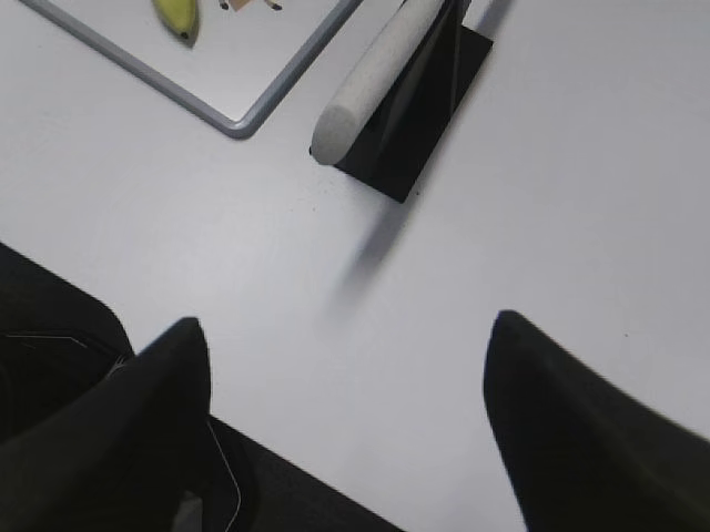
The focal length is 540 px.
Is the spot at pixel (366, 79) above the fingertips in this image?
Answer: yes
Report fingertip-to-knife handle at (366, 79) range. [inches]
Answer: 6.2
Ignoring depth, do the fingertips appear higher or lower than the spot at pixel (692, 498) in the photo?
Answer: higher
